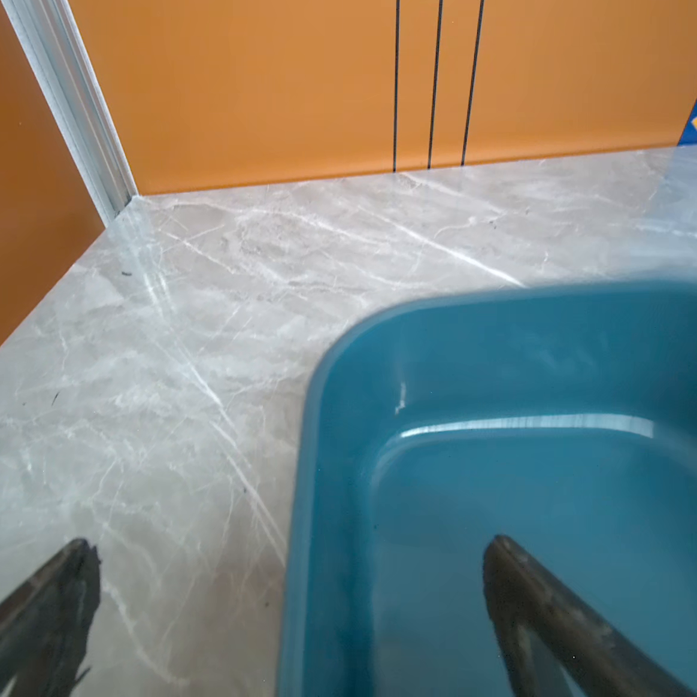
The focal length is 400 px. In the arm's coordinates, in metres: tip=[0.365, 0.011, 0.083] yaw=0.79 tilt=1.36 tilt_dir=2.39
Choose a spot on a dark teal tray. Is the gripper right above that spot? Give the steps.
Dark teal tray: pixel (649, 426)
Going straight down, the gripper lands at: (311, 653)
Offset right in the image ≈ 0.144 m
Offset up in the image ≈ 0.062 m
Image right, in the arm's axes = (cos(yaw), sin(yaw)) = (cos(0.79), sin(0.79)) = (0.704, 0.710)
Image up, in the arm's axes = (-sin(yaw), cos(yaw)) = (-0.710, 0.704)
Move = offset right × image right + offset up × image up = 0.144 × (0.704, 0.710) + 0.062 × (-0.710, 0.704) = (0.057, 0.146) m
Target = tip + move = (0.365, 0.011) + (0.057, 0.146) = (0.422, 0.157) m
Distance to move = √(0.057² + 0.146²) = 0.157 m
Lined up (within 0.02 m)? 0.157 ≥ 0.02, so no
